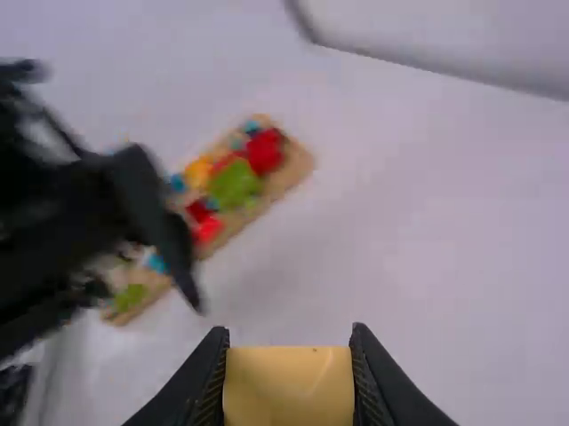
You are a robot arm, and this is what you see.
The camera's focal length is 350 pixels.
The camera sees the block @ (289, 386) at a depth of 0.081 m.
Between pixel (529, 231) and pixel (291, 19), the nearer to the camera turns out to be pixel (529, 231).
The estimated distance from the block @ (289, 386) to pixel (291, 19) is 0.803 m.
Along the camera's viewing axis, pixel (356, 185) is 0.419 m out.
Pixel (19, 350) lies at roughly 0.172 m from the camera.
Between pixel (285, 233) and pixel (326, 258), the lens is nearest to pixel (326, 258).
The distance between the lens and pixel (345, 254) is 0.359 m.
